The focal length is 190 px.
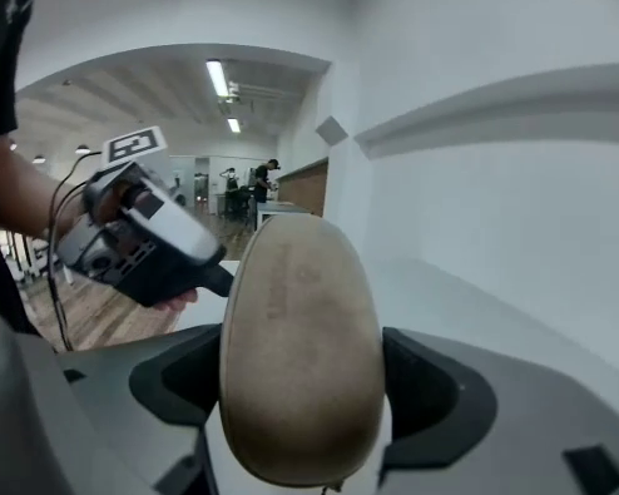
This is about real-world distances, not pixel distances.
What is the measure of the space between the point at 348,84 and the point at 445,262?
4.758 feet

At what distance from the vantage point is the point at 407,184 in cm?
103.0

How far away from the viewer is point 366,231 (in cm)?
148.0

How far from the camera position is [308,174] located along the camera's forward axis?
3.055m

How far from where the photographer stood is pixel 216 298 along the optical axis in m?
0.449

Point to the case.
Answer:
[301,341]

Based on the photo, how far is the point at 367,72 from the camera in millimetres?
1028

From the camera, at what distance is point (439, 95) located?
0.587 metres

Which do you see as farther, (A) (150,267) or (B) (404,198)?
(B) (404,198)

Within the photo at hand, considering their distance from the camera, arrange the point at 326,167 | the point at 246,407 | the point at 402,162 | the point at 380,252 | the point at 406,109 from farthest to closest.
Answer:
the point at 326,167, the point at 380,252, the point at 402,162, the point at 406,109, the point at 246,407

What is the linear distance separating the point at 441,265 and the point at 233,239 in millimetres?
3568

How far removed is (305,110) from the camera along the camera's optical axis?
2.793m

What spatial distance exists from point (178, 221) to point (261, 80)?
13.259 feet

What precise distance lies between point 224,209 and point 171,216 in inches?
222.00

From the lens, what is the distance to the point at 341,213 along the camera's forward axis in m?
1.483

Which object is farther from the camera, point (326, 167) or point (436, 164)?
point (326, 167)

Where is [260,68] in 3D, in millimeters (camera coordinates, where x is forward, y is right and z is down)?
(2381, -829, -3050)

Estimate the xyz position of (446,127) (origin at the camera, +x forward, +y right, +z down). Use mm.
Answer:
(715, 687, -584)
